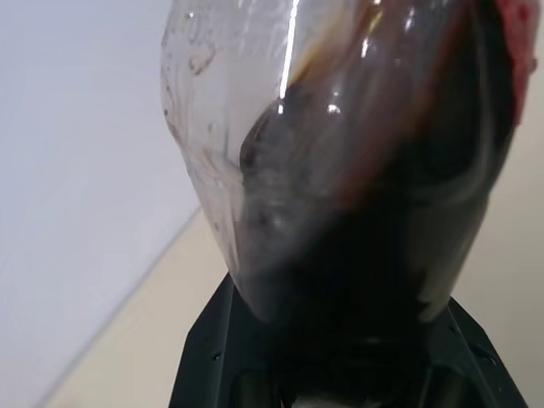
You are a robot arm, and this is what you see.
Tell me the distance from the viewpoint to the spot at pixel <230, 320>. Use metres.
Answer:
That's 0.068 m.
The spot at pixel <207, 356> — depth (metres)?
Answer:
0.062 m or so.
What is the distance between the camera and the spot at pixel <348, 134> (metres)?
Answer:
Maybe 0.067 m.
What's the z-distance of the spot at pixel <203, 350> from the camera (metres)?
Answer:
It's 0.063 m away.
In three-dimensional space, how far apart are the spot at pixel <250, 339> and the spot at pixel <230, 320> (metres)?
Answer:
Looks like 0.005 m.
